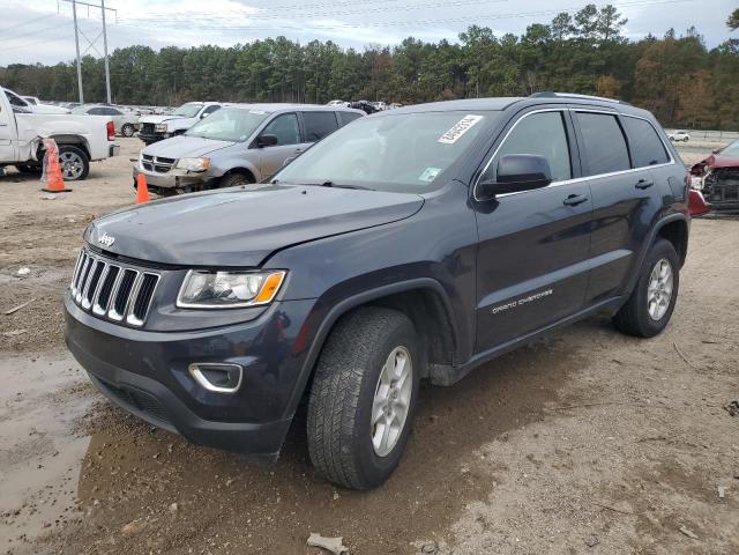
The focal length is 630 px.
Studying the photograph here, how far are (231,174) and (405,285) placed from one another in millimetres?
7324

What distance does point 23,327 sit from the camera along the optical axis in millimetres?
5020

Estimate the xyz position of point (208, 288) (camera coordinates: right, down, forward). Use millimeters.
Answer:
(-631, 43, 2486)

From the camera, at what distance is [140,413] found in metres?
2.74

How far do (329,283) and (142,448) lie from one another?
1531 millimetres

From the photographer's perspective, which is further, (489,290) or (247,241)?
(489,290)

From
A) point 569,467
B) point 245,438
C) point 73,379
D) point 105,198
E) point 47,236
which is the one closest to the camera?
point 245,438

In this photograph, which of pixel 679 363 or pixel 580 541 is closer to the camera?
pixel 580 541

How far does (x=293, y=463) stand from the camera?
10.4 ft

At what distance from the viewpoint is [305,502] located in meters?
2.87

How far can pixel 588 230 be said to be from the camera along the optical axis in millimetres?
4066

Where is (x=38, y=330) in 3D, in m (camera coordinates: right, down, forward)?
(-2.59, 0.41, 4.97)

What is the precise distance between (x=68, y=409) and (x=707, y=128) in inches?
3486

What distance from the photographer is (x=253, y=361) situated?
2.40 meters

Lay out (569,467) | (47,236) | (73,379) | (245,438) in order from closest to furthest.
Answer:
(245,438) → (569,467) → (73,379) → (47,236)

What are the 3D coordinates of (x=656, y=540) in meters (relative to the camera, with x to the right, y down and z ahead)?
(1.21, 1.11, 2.67)

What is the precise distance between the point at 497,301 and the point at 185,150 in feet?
25.1

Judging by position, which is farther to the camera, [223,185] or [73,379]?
[223,185]

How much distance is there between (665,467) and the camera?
3221mm

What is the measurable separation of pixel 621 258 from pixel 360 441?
266 cm

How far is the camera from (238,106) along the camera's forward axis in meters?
10.9

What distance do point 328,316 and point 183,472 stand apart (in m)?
1.21

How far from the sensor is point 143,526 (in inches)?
105
